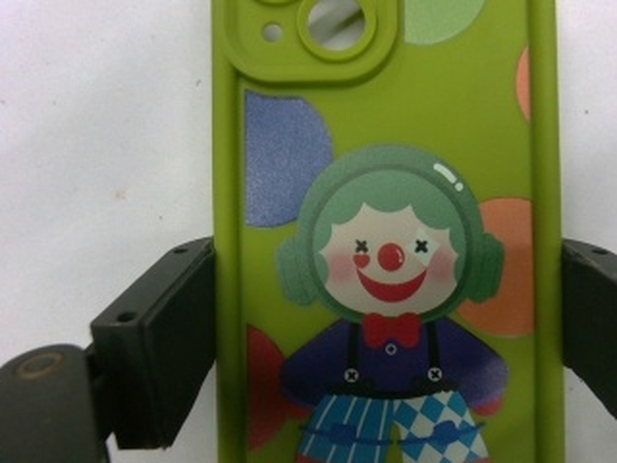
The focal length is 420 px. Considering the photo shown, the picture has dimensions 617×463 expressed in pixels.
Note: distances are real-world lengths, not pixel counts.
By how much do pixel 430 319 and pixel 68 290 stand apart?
8.8cm

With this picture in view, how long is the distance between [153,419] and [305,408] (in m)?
0.030

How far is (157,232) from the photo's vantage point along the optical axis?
0.352ft

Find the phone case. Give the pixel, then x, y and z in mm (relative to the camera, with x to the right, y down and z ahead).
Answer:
(378, 240), at (14, 2, 79)

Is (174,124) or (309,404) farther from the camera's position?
(174,124)

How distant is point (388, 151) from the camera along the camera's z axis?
3.12 inches

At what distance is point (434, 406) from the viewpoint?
0.079 meters

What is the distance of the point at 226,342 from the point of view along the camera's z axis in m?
0.084

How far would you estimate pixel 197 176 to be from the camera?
0.350 feet

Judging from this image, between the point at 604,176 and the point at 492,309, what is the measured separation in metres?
0.051

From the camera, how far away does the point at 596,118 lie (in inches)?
3.83

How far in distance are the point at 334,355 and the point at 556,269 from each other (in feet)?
0.151

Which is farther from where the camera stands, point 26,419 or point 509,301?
point 509,301

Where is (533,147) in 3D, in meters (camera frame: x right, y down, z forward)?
(0.043, -0.016, 0.076)

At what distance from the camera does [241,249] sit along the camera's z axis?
0.275 feet

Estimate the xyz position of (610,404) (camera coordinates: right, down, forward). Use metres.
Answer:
(0.050, 0.029, 0.065)

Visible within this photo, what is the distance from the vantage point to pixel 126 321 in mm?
65

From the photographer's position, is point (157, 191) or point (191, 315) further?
point (157, 191)
